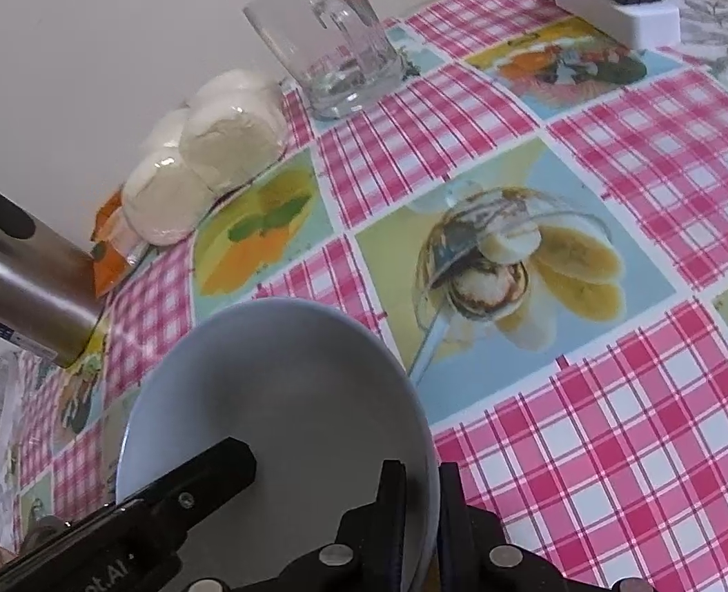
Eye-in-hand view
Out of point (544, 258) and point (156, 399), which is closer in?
point (156, 399)

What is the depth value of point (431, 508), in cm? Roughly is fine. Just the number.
9

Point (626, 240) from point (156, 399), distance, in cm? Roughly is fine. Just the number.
19

